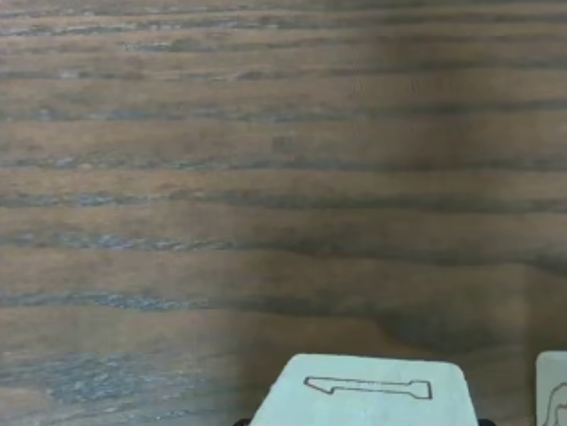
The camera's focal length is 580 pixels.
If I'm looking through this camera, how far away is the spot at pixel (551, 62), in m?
0.154 m
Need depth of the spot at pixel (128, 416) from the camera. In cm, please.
14.0 cm
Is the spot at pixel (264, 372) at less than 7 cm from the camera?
No
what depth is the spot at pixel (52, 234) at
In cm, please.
15.1 cm
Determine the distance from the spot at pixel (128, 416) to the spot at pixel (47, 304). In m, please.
0.033 m
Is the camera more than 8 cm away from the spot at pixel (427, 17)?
Yes
